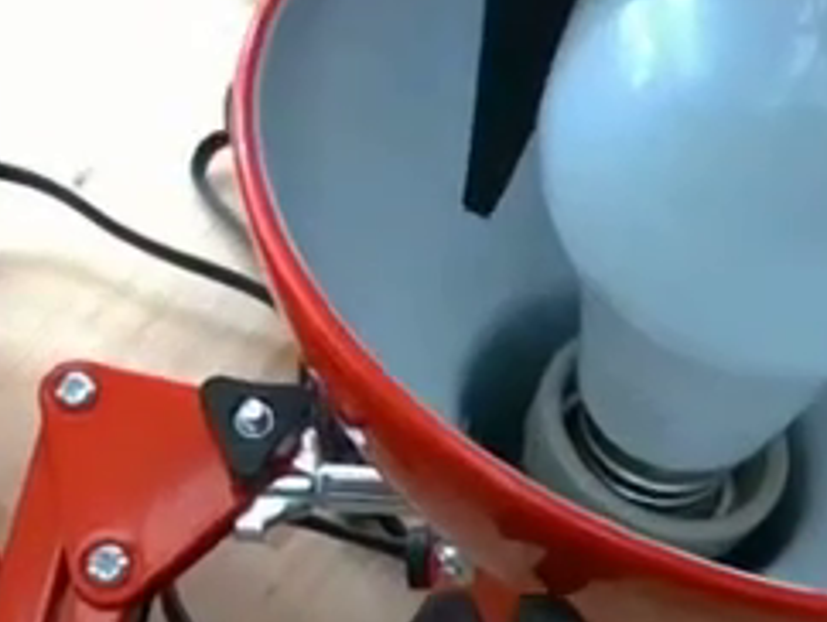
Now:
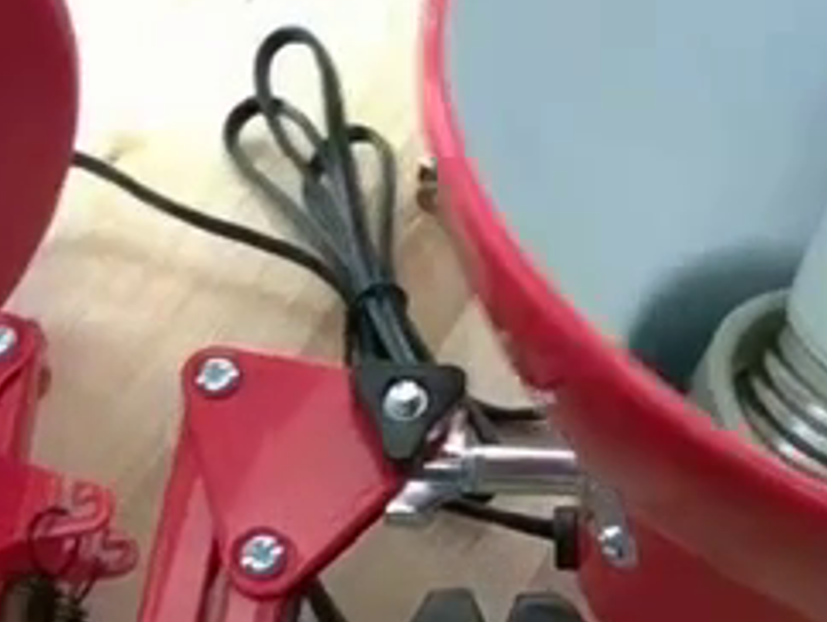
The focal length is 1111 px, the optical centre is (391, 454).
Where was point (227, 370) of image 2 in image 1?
[84, 384]
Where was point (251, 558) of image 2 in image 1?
[97, 568]
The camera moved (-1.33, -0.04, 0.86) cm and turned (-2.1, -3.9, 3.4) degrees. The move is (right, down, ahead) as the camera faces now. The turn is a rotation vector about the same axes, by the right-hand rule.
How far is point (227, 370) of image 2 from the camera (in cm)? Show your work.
Match in image 1: (84, 384)
Lens distortion: small
Corrected for the turn = (84, 384) rotated by (2.1, 3.9, -3.4) degrees = (159, 360)
Disparity in x = 159 - 227 = -68 px
Pixels from centre = 159 - 391 = -232 px
Depth = (focal length * move right - pixels from centre * move ahead) / disparity = (1111 * (-1.33) - (-232) * 0.86) / (-68) = (-1477.63 - (-199.52)) / (-68) = -1278.11 / (-68) = 18.8 cm
